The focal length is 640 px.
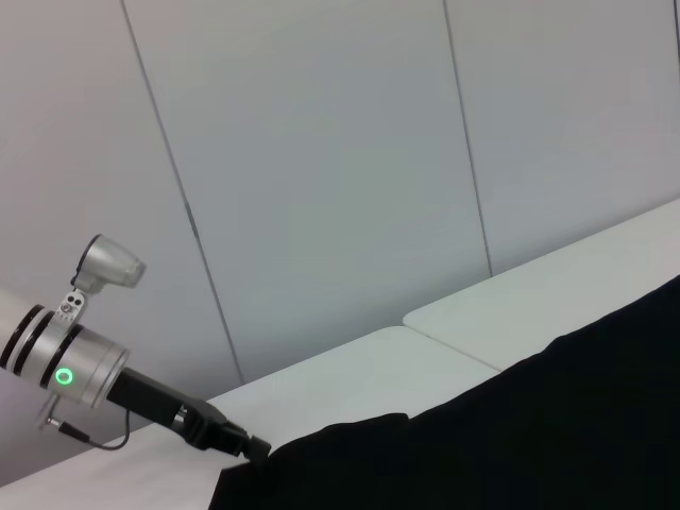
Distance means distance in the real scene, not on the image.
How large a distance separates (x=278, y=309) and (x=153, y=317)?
0.158 m

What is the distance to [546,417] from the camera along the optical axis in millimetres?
555

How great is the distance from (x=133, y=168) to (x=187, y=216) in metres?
0.083

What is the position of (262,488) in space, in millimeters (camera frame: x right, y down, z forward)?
(-71, 197, 552)

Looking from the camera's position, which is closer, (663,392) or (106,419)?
(663,392)

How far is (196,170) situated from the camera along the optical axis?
0.775 m

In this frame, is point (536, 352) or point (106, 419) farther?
point (106, 419)

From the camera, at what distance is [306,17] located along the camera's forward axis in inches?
30.48

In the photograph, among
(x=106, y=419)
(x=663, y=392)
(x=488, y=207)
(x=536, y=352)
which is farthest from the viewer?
(x=488, y=207)

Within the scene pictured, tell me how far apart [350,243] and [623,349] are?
367 mm

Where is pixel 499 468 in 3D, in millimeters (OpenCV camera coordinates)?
(120, 165, 507)

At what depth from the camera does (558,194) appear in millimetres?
956

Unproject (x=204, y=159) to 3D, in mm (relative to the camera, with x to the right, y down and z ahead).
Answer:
(-170, -118, 775)

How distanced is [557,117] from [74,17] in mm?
635

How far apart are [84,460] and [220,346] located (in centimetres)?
21.0

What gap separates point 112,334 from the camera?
31.01 inches

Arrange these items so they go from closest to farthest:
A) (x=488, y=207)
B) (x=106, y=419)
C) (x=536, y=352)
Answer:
(x=536, y=352) → (x=106, y=419) → (x=488, y=207)

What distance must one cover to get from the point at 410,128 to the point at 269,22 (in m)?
0.224

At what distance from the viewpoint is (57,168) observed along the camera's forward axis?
725mm

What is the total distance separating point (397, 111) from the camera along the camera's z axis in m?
0.841

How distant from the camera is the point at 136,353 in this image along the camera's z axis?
2.629ft

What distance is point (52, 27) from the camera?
690 mm
